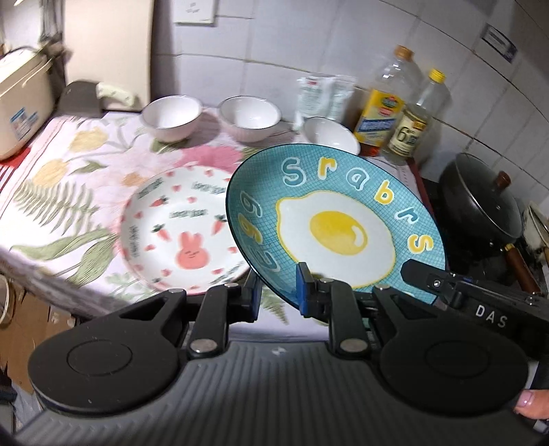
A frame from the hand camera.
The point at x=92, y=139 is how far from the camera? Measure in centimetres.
42.4 cm
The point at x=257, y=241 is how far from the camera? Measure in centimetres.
18.7 cm
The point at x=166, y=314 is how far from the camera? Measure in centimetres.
7.4 cm
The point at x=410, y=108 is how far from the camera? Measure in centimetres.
45.8 cm
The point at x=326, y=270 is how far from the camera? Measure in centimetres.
19.0 cm
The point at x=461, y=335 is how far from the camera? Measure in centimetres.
5.3 cm
